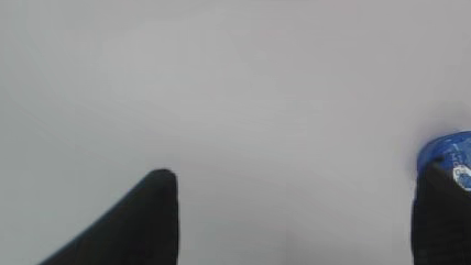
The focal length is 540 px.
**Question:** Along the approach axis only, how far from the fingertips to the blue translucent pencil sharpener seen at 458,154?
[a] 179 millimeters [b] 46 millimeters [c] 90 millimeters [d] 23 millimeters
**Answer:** a

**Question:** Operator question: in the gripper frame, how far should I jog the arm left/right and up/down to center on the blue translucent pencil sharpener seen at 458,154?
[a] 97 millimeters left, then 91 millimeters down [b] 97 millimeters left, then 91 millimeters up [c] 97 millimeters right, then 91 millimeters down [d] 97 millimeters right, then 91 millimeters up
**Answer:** c

